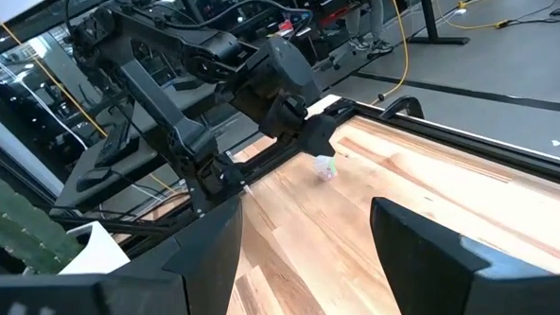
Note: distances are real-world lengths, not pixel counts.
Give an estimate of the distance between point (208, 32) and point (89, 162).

37.4 inches

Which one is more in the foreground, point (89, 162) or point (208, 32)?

point (208, 32)

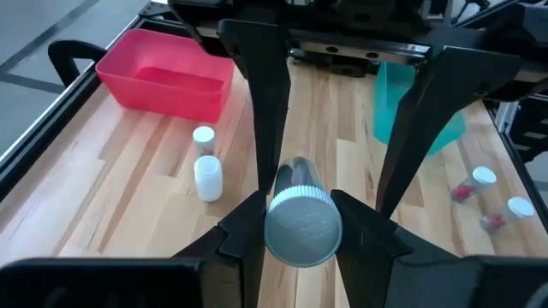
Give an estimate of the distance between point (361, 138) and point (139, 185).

13.9 inches

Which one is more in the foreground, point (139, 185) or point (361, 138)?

point (139, 185)

